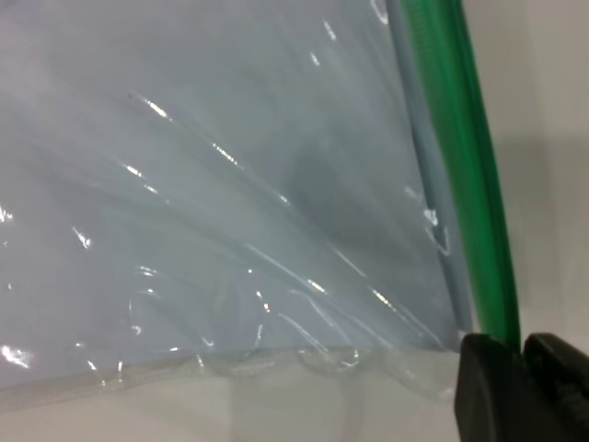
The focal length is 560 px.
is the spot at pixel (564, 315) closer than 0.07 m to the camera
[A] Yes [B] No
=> B
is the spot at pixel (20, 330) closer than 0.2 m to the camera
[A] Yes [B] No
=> A
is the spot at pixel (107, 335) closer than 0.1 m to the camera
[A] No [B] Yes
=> A
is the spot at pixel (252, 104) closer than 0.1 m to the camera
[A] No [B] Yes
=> A
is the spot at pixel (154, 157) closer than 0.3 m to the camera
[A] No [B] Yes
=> B
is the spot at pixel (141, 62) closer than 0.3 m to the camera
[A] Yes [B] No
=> A
